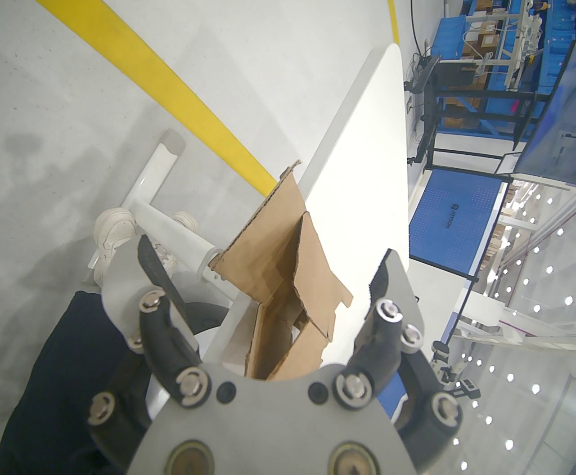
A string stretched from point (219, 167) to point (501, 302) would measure 5143 millimetres.
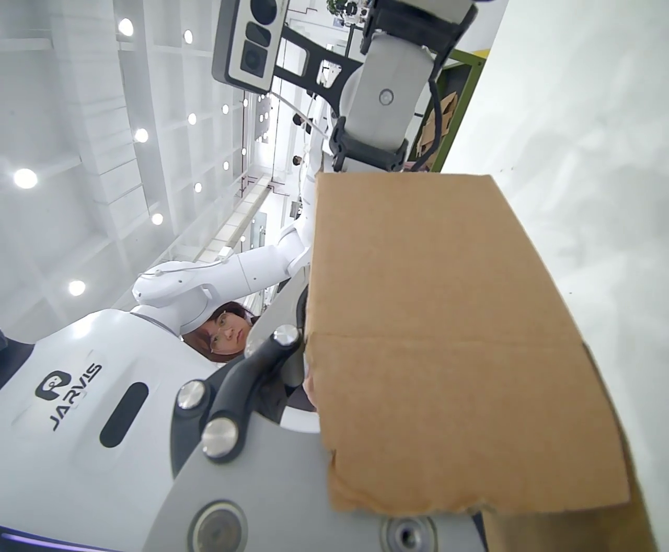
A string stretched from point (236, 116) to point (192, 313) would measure 7401 millimetres.
